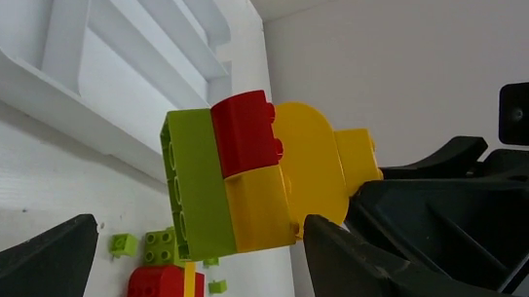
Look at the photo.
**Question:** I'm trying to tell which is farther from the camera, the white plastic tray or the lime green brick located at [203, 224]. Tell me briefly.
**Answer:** Probably the white plastic tray.

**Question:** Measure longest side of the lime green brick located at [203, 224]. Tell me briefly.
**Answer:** close to 62 mm

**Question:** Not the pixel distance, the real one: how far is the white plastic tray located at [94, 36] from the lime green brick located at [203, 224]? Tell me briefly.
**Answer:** About 235 mm, straight-line.

